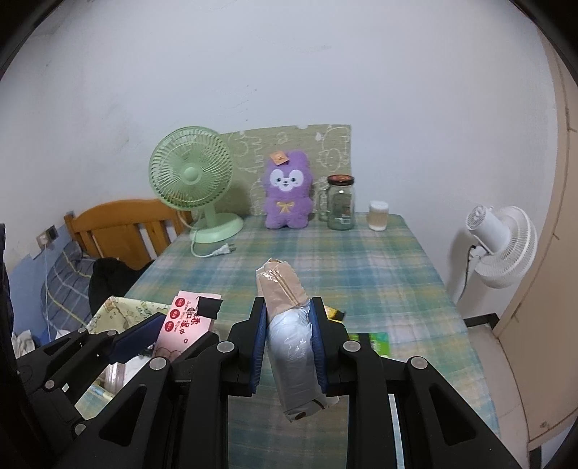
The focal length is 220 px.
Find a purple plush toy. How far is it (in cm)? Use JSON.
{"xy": [288, 183], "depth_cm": 58.3}
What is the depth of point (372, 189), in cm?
64.3
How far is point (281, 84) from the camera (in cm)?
50.6
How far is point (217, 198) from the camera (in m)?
0.545
